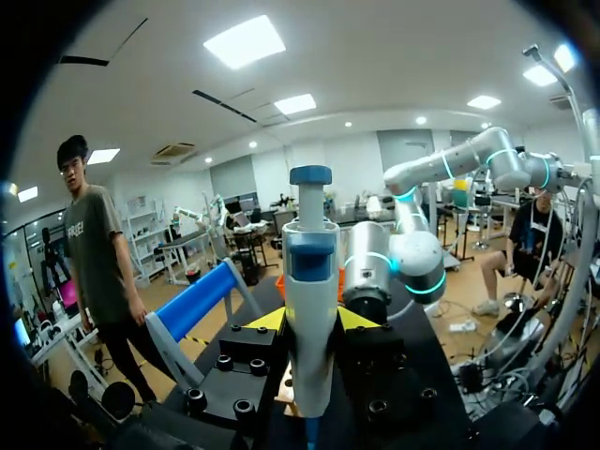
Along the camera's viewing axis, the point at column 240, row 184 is 578.3 cm out.
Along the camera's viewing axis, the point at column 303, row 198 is 8.6 cm out.
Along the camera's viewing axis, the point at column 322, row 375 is 8.9 cm out.
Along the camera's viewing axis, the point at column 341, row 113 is 335.3 cm out.
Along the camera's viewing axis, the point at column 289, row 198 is 472.3 cm out.
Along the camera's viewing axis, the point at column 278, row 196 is 570.4 cm out.
